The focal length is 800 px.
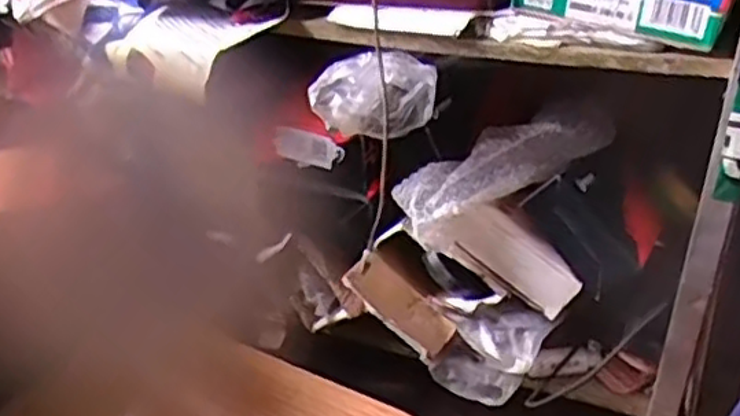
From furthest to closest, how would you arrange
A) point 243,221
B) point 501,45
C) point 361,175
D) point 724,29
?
point 243,221 > point 361,175 > point 501,45 > point 724,29

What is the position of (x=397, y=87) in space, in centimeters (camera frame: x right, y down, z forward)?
(2.6, -11.5, 76.0)

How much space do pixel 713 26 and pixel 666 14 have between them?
0.038 meters

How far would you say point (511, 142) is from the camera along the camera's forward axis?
31.29 inches

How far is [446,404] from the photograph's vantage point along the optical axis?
968 millimetres

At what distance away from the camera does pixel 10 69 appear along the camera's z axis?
1022mm

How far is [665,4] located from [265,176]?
43.7 centimetres

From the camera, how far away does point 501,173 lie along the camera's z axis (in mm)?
770

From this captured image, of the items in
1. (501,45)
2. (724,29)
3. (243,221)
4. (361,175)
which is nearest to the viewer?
(724,29)

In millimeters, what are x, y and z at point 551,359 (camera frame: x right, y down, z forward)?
(196, 163, 863)

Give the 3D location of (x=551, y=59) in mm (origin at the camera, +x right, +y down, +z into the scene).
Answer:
(162, -133, 714)

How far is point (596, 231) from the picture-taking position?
30.04 inches

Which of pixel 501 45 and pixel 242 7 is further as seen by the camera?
pixel 242 7

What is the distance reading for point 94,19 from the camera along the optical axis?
894 mm

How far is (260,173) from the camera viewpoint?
871 mm

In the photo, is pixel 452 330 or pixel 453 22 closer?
pixel 453 22

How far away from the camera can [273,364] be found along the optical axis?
73.6cm

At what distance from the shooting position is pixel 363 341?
0.945 meters

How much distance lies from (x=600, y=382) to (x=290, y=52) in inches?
18.63

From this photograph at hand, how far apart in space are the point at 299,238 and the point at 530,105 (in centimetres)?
29.2

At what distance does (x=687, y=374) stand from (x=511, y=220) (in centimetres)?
22.4

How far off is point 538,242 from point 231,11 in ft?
1.268
